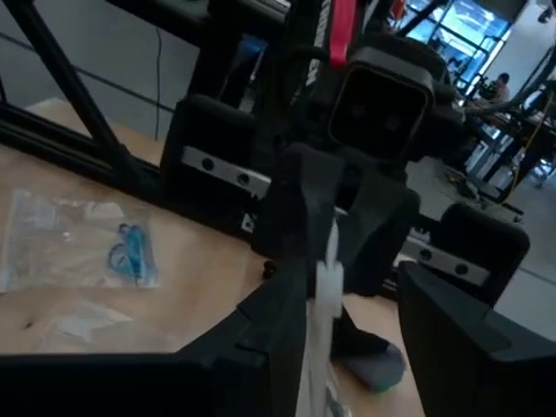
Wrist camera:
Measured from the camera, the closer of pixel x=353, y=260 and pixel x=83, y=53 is pixel x=353, y=260.
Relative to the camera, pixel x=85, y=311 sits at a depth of 39 cm.
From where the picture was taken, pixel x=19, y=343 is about 35 cm away.
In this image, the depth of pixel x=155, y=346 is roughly 39 cm.
